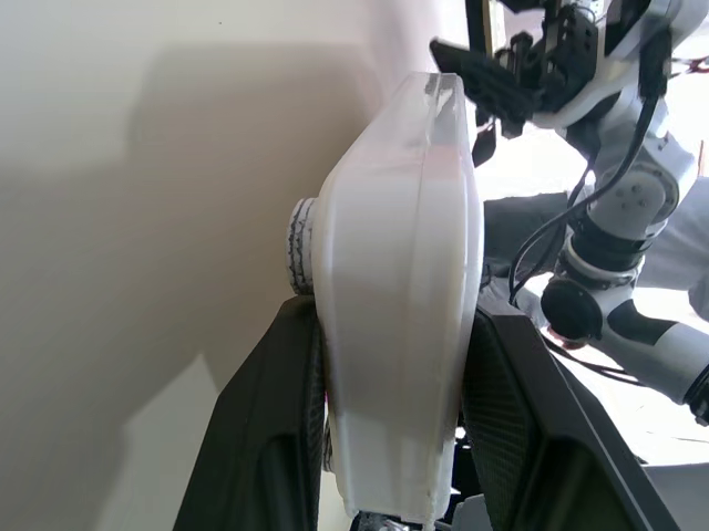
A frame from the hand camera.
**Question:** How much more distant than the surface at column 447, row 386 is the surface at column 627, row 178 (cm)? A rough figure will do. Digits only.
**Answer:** 22

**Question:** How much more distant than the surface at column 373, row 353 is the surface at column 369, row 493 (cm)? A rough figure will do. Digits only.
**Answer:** 2

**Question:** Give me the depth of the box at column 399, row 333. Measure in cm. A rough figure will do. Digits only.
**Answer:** 7

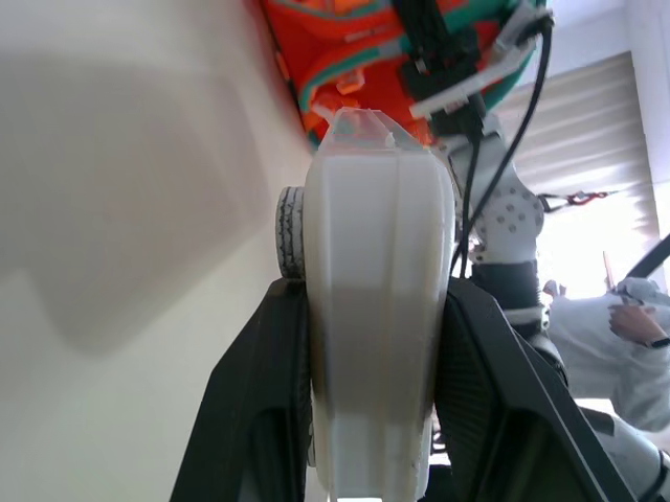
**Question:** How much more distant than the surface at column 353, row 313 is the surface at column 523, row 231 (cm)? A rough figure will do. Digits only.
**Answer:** 24

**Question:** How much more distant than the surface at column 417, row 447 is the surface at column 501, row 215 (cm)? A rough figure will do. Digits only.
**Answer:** 23

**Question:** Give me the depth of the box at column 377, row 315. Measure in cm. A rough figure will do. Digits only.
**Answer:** 7

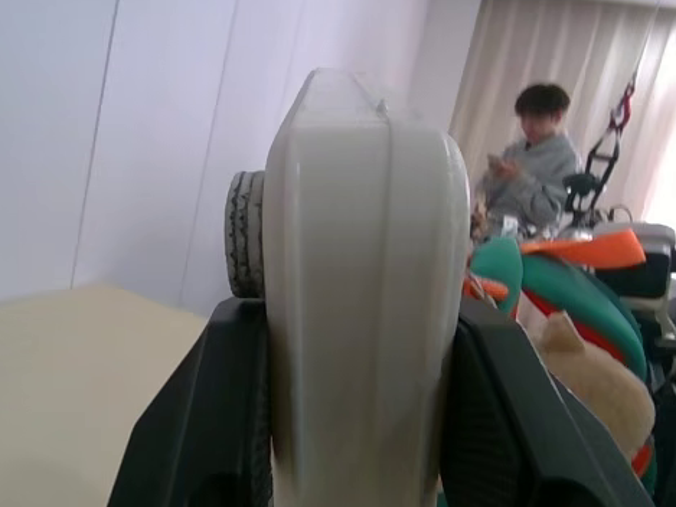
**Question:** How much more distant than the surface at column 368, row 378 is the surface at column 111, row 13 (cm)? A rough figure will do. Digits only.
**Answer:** 71

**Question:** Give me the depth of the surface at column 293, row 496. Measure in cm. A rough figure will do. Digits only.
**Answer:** 8

